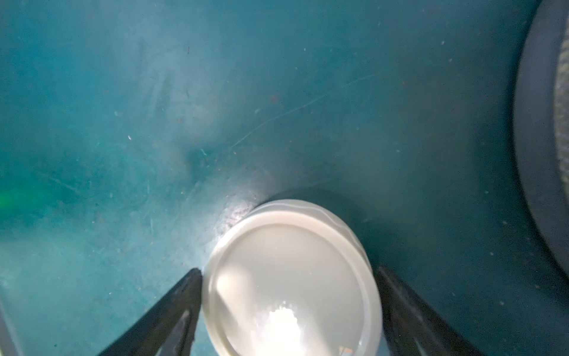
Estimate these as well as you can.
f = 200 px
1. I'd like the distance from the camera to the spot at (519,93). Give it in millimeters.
~82 mm
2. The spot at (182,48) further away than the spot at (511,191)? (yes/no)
yes
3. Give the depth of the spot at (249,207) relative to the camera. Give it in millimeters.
~107 mm
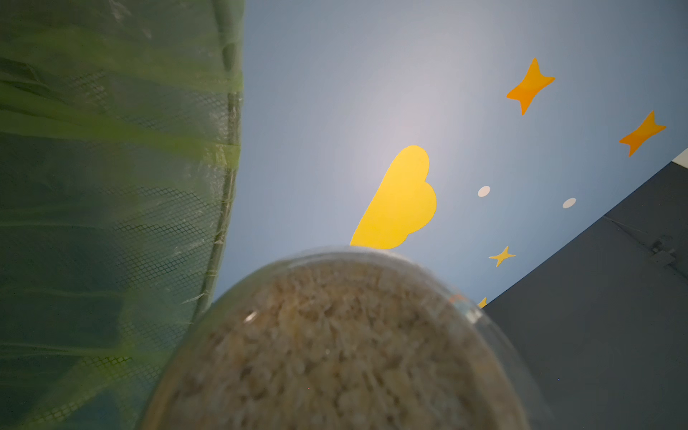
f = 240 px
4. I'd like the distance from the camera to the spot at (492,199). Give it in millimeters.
~447 mm
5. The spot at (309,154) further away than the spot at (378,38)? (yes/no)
yes
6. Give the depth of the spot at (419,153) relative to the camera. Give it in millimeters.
~386 mm
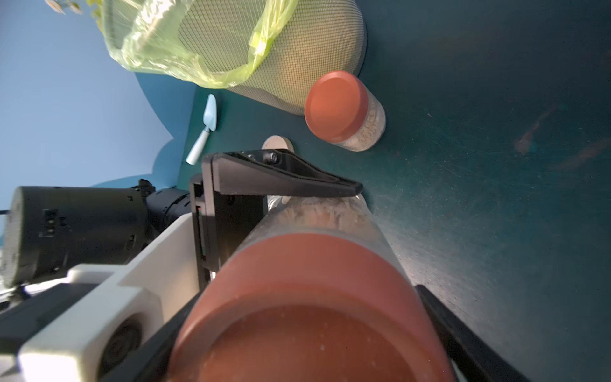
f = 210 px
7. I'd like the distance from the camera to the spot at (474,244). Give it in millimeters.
~265 mm
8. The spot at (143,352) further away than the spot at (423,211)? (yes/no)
no
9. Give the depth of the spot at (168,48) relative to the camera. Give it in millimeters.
~181 mm
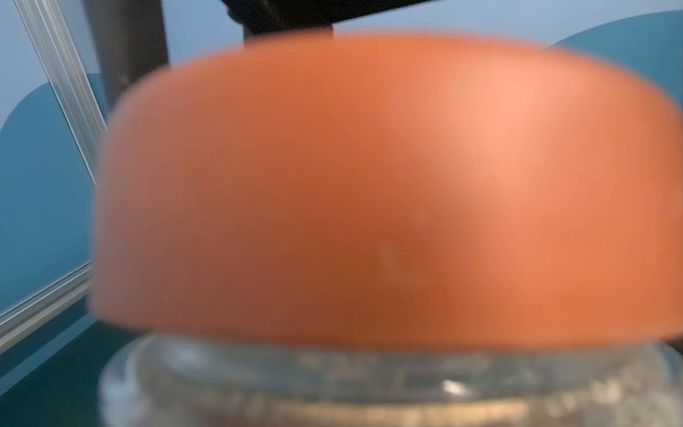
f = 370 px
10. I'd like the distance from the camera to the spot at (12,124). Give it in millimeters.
~537 mm
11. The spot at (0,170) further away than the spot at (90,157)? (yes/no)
no
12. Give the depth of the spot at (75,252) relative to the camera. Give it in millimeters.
~596 mm
